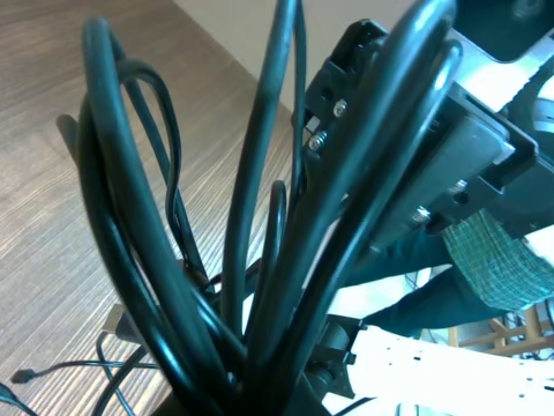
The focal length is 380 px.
Input: From this vantage point, how far off is the spot at pixel 181,69 in inches?
Output: roughly 28.2 in
Input: I need to know: is the spot at pixel 139,394 over 30 in from the camera? (Y/N)
Output: N
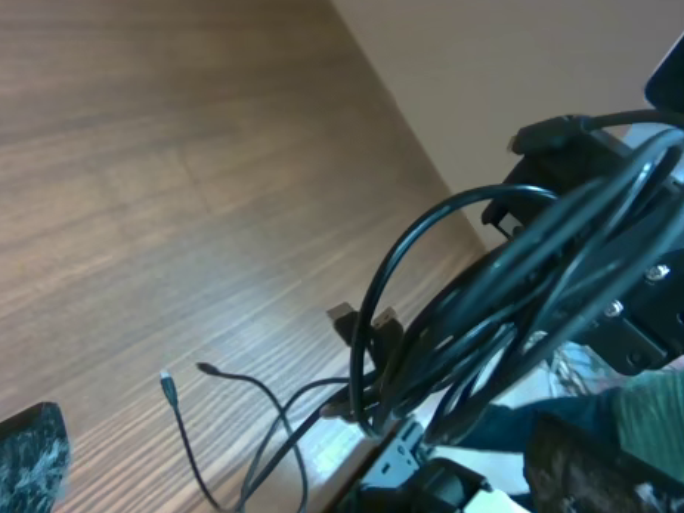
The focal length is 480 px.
Input: From this vantage point, how far off is the spot at pixel 24,305 in inches?
Output: roughly 16.0 in
Input: I need to know: is the spot at pixel 99,439 over 30 in from the camera? (Y/N)
Output: N
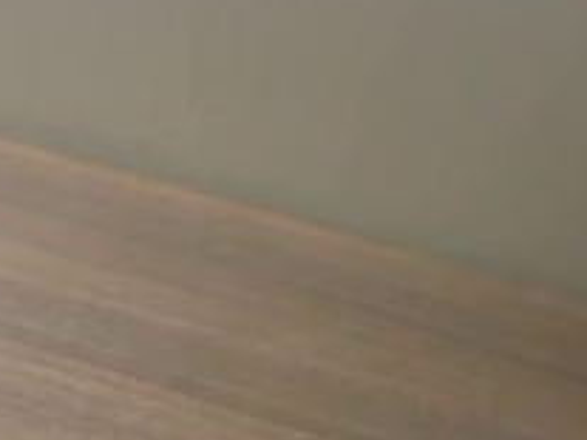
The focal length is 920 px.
Input: From this vantage point, how far off is the spot at pixel 338,95 in inches?
Output: roughly 24.5 in
Input: I need to know: is the spot at pixel 1,214 over 47 in from the camera? (Y/N)
Output: N
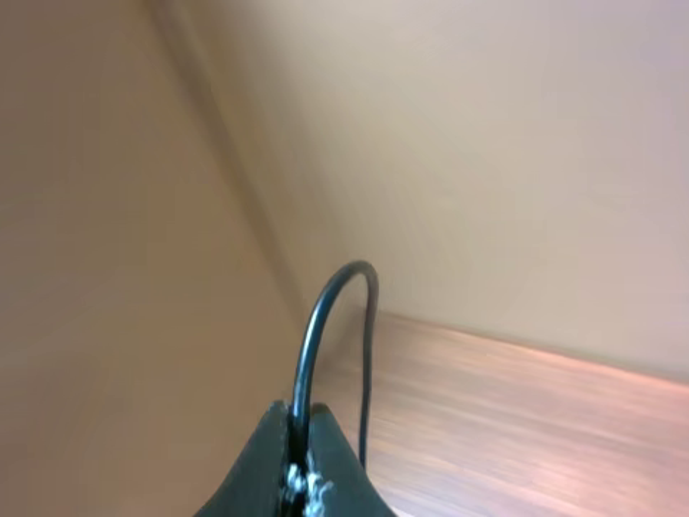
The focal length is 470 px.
Input: From this vantage point, how far off is the spot at pixel 183,108 in inches?
Output: roughly 18.3 in
Input: I need to know: is the spot at pixel 12,38 over 30 in from the camera? (Y/N)
Output: N
